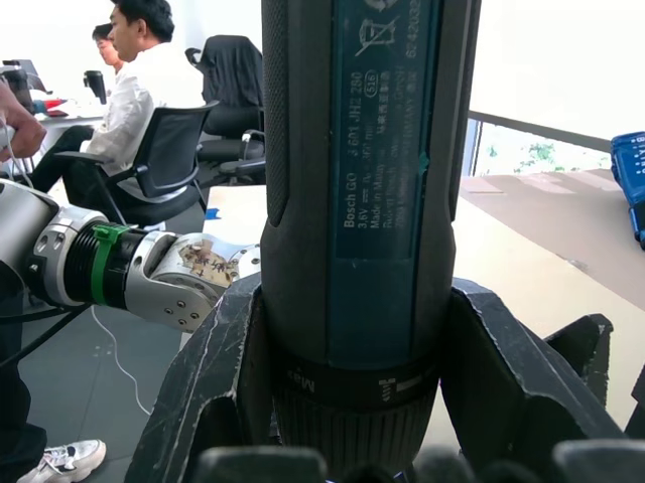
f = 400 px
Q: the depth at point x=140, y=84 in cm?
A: 135.6 cm
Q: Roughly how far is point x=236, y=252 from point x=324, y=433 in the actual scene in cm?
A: 18.5 cm
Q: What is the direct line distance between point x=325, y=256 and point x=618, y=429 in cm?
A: 4.8 cm
